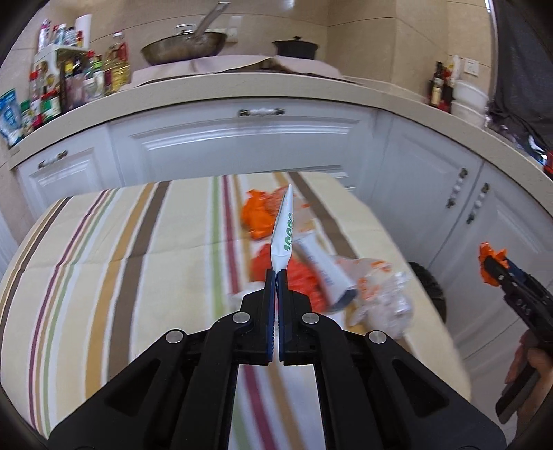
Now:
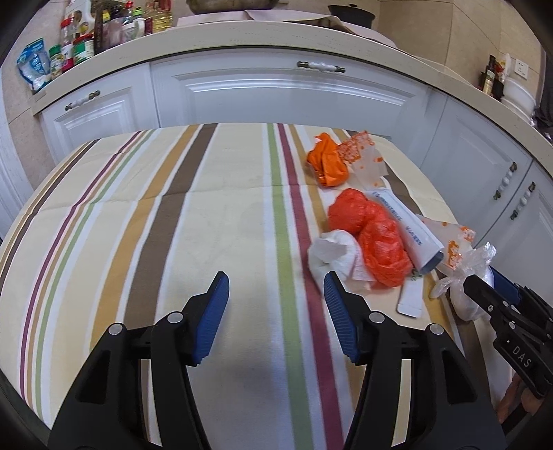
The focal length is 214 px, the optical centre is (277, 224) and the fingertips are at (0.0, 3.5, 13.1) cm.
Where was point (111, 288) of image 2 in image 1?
[96, 338]
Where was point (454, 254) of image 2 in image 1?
[365, 288]
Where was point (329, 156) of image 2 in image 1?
[256, 212]
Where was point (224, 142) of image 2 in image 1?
[176, 202]
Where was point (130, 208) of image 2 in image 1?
[102, 270]
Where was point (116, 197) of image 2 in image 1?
[90, 260]
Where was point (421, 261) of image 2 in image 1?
[332, 299]
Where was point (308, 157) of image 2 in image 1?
[241, 214]
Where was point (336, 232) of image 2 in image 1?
[256, 283]
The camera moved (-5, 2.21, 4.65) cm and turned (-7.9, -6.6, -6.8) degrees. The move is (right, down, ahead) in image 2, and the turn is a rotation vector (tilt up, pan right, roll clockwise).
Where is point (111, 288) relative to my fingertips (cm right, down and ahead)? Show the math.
In image 1: (96, 338)
Lens distortion: too large to triangulate
Depth ≈ 13.9 cm
Right of the camera ≈ -14.5 cm
Down from the camera ≈ 5.6 cm
Offset = (right, down, depth) − fingertips = (-14.5, 5.6, 13.9) − (0.0, 3.5, 13.1) = (-14.5, 2.1, 0.8) cm
Between the fingers? no
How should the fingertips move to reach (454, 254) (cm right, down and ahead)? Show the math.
In image 1: (365, 288)
Lens distortion: too large to triangulate
Depth ≈ 13.7 cm
Right of the camera ≈ 15.3 cm
Down from the camera ≈ 2.6 cm
Offset = (right, down, depth) − fingertips = (15.3, 2.6, 13.7) − (0.0, 3.5, 13.1) = (15.3, -0.9, 0.6) cm
Between the fingers? no
